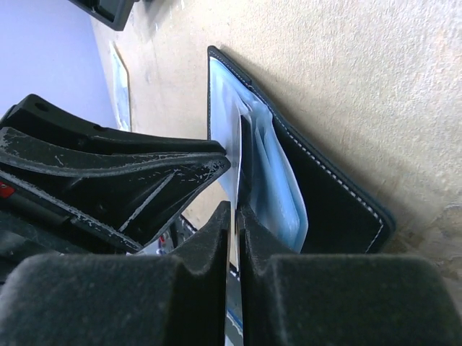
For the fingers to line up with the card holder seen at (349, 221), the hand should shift 5.1cm to the right.
